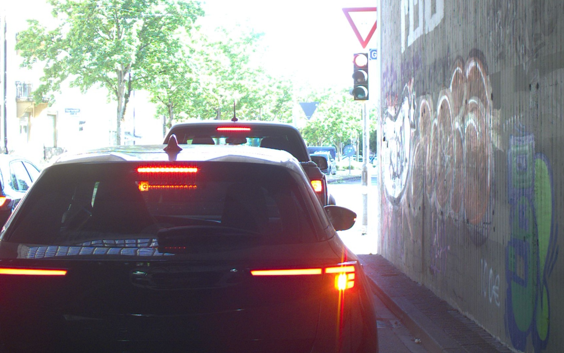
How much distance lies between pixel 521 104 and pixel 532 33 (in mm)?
573

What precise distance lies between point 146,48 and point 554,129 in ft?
157

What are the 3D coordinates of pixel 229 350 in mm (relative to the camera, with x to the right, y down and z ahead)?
(-201, 660, 4360)

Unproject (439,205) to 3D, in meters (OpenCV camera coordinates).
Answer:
(1.59, 0.29, 11.53)

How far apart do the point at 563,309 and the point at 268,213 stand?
2.91 metres

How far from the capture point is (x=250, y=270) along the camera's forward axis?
13.8 feet

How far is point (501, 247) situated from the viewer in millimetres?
8602

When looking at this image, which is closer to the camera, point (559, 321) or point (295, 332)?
point (295, 332)

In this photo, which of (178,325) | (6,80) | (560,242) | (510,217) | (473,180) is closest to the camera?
(178,325)

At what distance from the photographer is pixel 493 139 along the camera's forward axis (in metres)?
8.89

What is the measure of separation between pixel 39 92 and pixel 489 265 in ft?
187

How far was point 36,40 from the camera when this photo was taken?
56007mm

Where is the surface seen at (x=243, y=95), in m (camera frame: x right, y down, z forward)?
(-2.64, -5.47, 77.97)

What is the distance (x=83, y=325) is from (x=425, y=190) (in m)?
8.25

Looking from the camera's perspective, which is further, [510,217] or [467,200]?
[467,200]

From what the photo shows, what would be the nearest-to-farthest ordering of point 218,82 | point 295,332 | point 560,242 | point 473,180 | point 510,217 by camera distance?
point 295,332 → point 560,242 → point 510,217 → point 473,180 → point 218,82

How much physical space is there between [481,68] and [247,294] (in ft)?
17.9

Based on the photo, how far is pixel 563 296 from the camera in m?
6.89

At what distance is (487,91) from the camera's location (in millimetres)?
9116

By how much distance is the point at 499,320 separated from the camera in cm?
867

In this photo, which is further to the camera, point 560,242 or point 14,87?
point 14,87

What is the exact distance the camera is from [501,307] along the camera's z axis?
8.63m

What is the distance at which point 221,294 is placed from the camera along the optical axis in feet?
14.3
